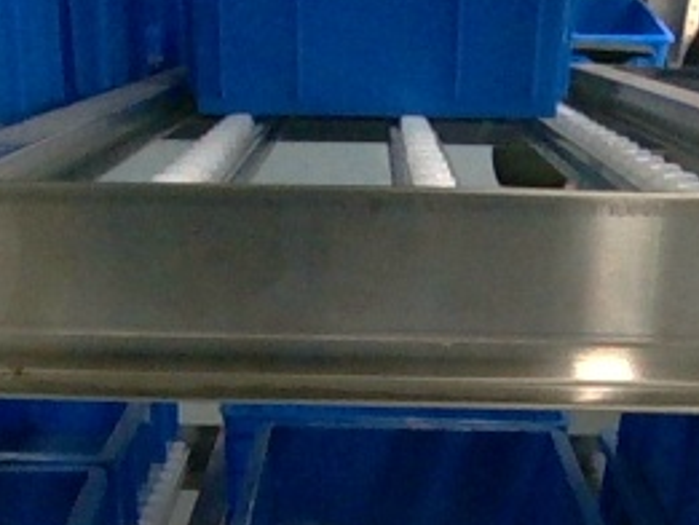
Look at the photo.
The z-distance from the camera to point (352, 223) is 19 inches.
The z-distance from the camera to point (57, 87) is 35 inches.
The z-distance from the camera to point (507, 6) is 37 inches.
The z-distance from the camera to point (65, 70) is 36 inches.
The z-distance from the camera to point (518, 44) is 38 inches.
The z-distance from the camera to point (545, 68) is 38 inches.
